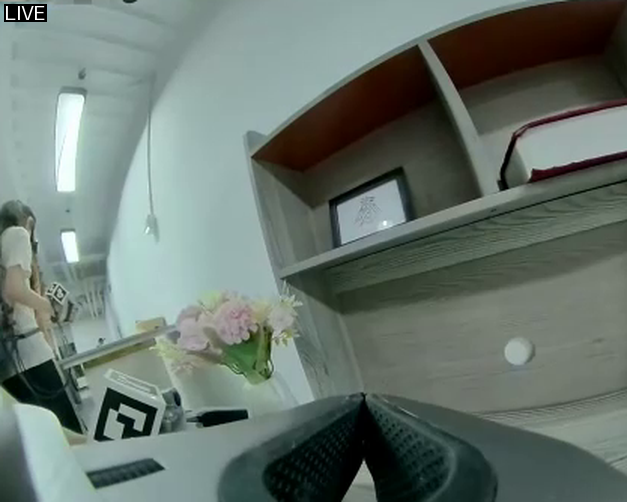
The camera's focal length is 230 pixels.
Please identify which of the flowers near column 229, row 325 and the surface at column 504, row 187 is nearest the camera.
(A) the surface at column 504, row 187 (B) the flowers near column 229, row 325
(B)
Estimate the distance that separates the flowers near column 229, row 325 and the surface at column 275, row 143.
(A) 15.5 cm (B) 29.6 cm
(B)
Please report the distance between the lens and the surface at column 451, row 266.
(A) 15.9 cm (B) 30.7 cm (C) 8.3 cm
(B)
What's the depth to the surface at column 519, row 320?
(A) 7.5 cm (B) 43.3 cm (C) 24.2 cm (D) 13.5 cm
(C)
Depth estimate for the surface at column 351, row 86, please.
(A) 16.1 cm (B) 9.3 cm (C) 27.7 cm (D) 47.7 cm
(C)
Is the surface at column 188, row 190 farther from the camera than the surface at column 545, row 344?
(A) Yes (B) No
(A)
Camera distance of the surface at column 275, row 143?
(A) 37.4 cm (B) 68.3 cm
(A)
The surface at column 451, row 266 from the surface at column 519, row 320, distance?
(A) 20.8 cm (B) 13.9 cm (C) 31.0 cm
(B)
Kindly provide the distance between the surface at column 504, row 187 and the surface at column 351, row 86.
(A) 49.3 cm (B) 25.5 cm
(B)
